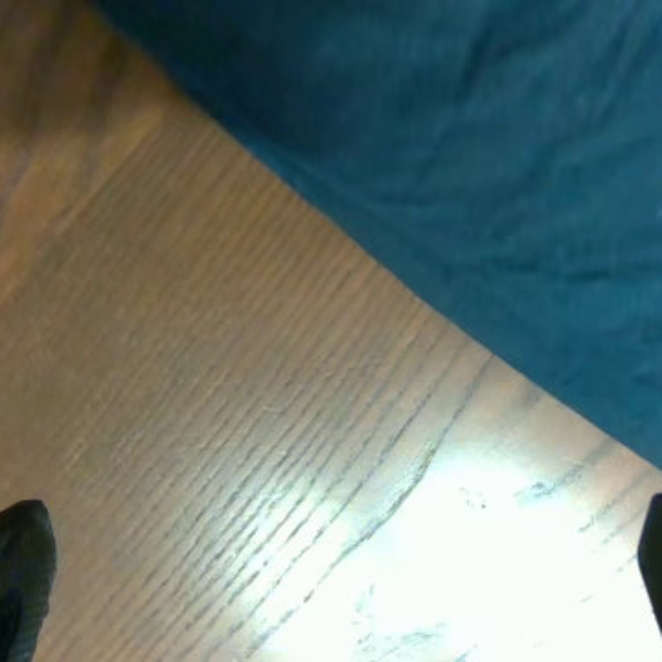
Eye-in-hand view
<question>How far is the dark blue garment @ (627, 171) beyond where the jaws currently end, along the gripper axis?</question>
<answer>14.3 cm</answer>
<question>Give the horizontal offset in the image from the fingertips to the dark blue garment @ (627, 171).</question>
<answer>10.0 cm right</answer>
